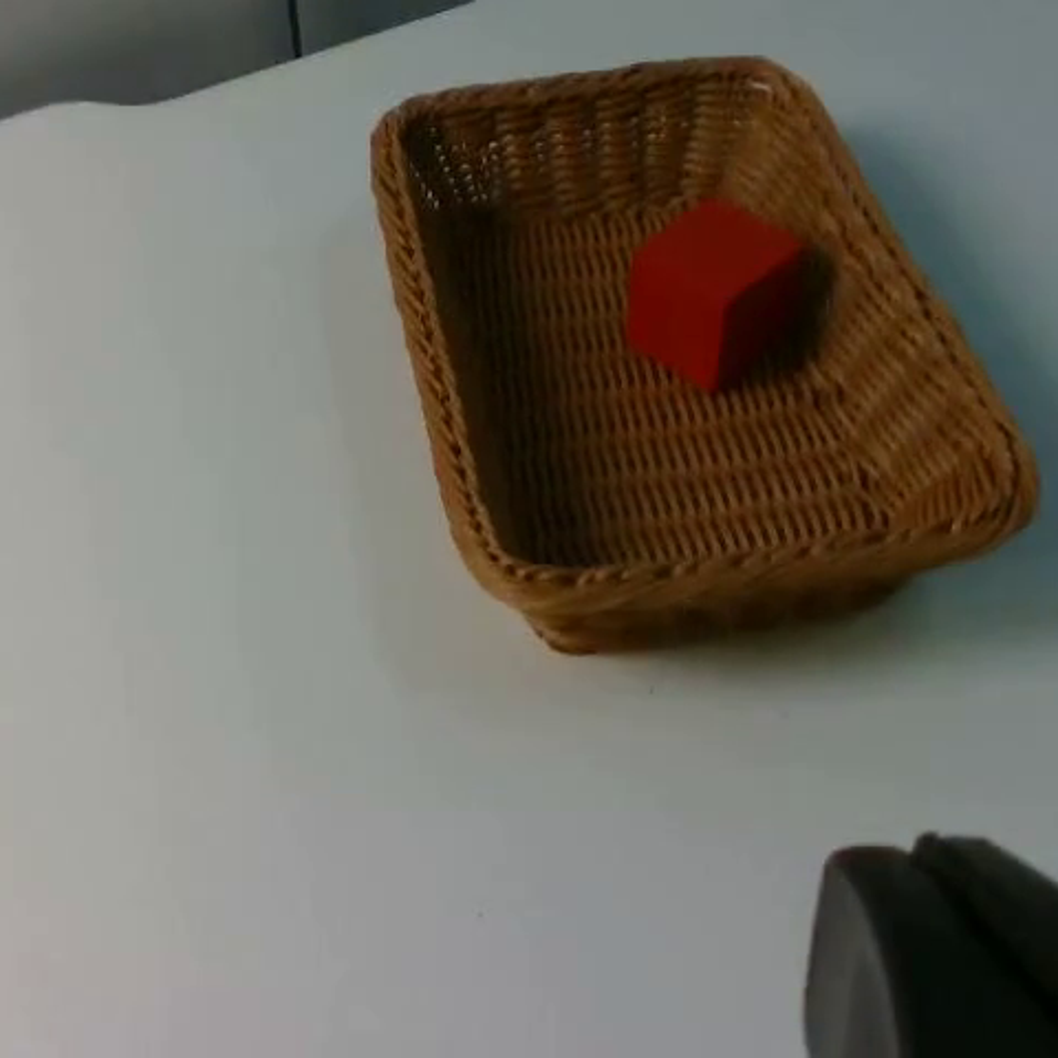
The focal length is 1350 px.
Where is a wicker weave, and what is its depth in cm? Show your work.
Pixel: (633, 508)
Edges: (422, 401), (927, 285)
Apparent size = √((927 − 422)² + (401 − 285)²) = 518 px
Real size ≈ 20.0 cm
Depth = focal length × real size ÷ apparent size = 1350 × 20.0 ÷ 518 = 52.1 cm
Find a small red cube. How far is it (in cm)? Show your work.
Pixel: (717, 281)
Edges: (670, 367), (754, 217)
Apparent size = √((754 − 670)² + (367 − 217)²) = 172 px
Real size ≈ 7.0 cm
Depth = focal length × real size ÷ apparent size = 1350 × 7.0 ÷ 172 = 54.9 cm
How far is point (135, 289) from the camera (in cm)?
65.1
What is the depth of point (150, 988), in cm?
43.0
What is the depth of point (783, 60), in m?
0.749
